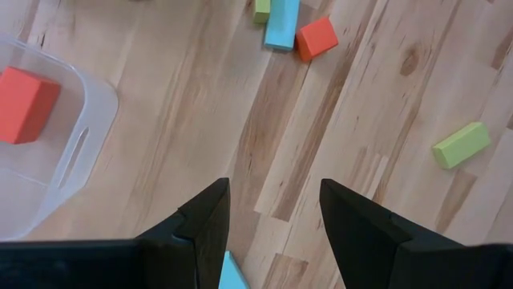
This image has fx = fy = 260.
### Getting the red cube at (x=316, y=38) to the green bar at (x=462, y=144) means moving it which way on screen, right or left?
right

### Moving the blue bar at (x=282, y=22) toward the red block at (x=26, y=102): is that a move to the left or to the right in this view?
left

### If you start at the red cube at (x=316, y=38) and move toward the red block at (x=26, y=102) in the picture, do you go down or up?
down

